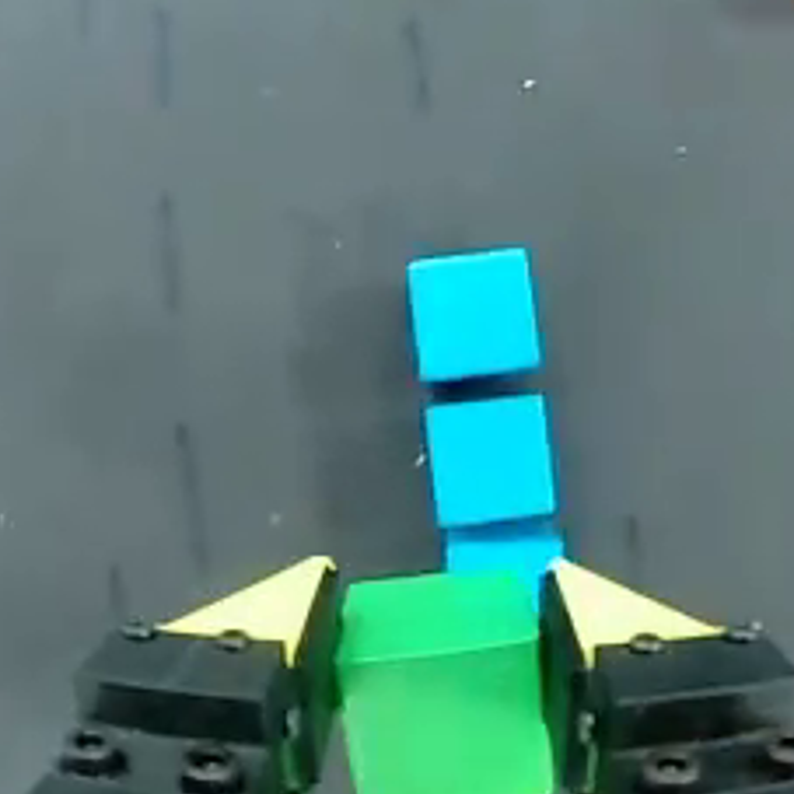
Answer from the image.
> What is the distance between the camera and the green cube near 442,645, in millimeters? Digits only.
93
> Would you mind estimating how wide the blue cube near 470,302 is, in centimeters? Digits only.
3.0
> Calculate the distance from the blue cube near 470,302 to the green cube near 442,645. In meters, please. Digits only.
0.103
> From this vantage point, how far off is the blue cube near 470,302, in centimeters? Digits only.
18.5
